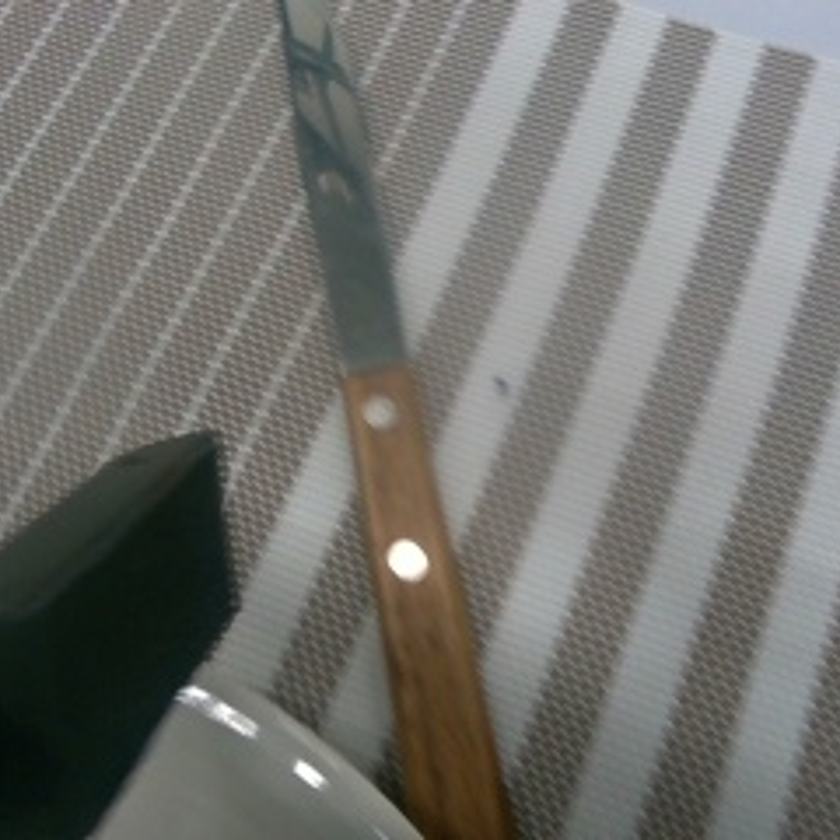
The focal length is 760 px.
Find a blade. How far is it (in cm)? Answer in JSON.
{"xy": [323, 96], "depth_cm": 17.2}
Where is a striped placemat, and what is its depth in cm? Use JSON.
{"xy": [768, 260], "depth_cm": 16.0}
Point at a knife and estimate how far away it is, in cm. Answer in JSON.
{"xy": [442, 726], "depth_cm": 12.9}
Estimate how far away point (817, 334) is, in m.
0.156
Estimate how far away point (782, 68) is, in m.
0.174
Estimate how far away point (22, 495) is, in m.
0.149
